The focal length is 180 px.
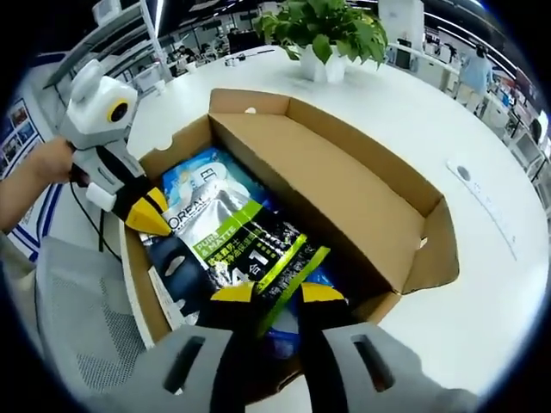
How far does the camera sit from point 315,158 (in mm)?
188

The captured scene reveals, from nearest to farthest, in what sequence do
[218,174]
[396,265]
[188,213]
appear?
[396,265]
[188,213]
[218,174]

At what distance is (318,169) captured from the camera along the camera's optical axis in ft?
0.546

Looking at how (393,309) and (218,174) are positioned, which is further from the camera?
(218,174)

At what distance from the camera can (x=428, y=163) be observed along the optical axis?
23.1 cm

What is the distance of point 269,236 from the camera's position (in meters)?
0.148

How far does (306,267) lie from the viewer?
122mm

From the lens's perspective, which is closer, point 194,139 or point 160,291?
point 160,291

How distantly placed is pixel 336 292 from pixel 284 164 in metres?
0.108

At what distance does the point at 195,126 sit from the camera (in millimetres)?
222

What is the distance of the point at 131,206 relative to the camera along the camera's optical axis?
126 millimetres

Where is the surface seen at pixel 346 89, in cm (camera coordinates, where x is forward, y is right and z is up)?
(40.1, 19.2, 31.2)

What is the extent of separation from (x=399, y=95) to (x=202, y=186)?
579 millimetres

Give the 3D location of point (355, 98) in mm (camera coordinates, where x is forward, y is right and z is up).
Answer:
(367, 199, 262)

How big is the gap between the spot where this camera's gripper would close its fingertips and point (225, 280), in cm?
5.1

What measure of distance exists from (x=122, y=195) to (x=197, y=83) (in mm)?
837

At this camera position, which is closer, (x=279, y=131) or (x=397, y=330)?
(x=397, y=330)

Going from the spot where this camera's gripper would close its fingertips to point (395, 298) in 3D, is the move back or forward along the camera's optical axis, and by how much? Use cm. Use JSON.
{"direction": "back", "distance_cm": 5.1}

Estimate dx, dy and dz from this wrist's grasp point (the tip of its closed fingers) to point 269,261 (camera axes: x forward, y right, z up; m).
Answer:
(0.007, -0.016, 0.011)

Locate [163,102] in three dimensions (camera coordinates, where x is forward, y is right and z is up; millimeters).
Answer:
(631, -529, 472)

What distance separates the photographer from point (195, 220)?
0.547 ft

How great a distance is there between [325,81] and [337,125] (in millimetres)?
321

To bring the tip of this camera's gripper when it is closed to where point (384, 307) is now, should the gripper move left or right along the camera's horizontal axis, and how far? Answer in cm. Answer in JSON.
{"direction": "right", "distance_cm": 5.0}

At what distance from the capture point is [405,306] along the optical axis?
13.4 cm

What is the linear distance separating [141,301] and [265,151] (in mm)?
172

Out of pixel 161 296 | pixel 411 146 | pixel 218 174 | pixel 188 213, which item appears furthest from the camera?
pixel 411 146

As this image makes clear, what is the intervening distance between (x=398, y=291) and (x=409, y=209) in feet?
0.447
